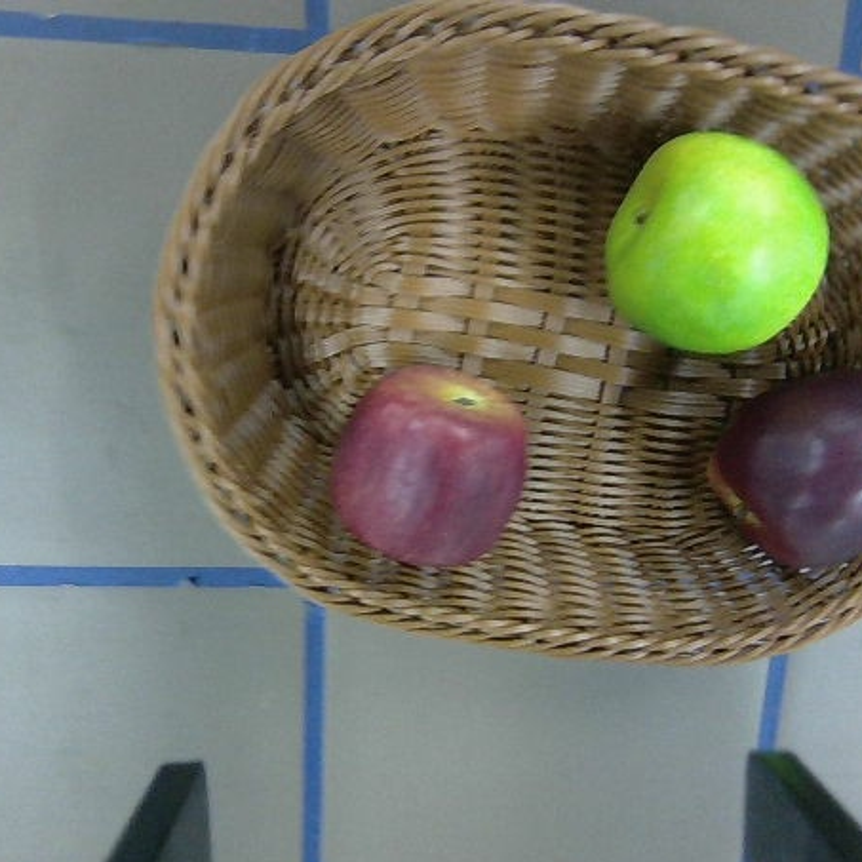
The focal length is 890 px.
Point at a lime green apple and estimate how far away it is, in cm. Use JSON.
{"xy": [716, 246], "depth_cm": 33.1}
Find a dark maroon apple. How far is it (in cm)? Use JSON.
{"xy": [822, 461], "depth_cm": 36.1}
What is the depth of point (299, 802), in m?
0.455
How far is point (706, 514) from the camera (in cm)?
43.6
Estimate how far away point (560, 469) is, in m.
0.422
